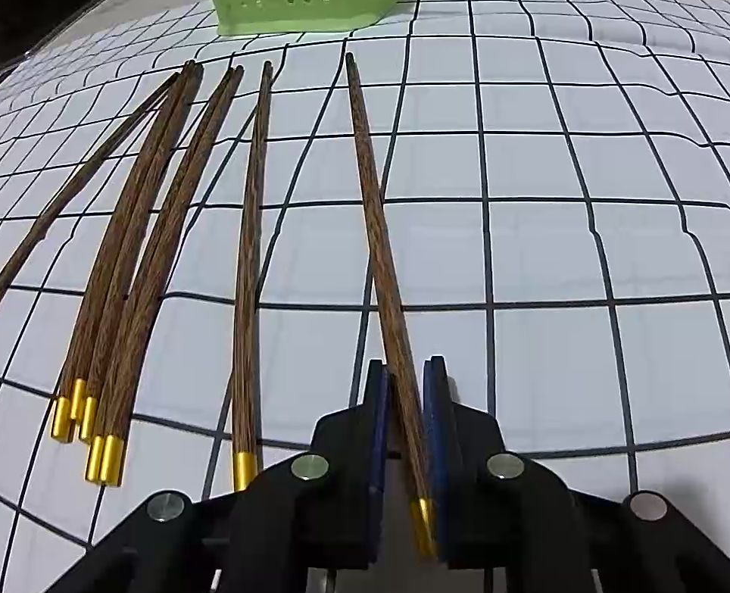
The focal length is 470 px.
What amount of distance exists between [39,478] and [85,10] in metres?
0.753

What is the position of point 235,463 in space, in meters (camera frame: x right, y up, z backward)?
(-0.037, -0.048, -0.124)

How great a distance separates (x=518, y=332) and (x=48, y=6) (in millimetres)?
880

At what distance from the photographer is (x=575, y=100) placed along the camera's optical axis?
20.0cm

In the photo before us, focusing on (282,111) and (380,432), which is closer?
(380,432)

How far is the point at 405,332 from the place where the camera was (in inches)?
5.63

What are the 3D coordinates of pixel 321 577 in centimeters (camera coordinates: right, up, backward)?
(-1.3, -7.4, -10.6)

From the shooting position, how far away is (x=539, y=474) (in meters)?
0.072

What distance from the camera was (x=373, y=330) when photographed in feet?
0.479

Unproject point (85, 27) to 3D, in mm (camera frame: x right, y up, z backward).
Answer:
(-398, 356, -479)

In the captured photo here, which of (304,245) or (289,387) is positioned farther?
(304,245)

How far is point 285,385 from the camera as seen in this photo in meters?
0.140

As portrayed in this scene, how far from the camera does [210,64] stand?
281 millimetres

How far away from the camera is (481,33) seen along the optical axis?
0.824 feet

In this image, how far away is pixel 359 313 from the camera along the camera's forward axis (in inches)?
5.92

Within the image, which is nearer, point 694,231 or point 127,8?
point 694,231

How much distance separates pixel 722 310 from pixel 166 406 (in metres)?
0.187

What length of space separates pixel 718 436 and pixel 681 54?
25.1 cm

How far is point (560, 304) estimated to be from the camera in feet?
0.454

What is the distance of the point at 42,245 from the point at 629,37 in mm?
373

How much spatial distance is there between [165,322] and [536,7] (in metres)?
0.318

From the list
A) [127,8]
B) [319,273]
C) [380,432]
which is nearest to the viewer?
[380,432]

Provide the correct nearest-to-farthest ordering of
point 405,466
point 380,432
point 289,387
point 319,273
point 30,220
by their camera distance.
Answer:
1. point 380,432
2. point 405,466
3. point 289,387
4. point 319,273
5. point 30,220
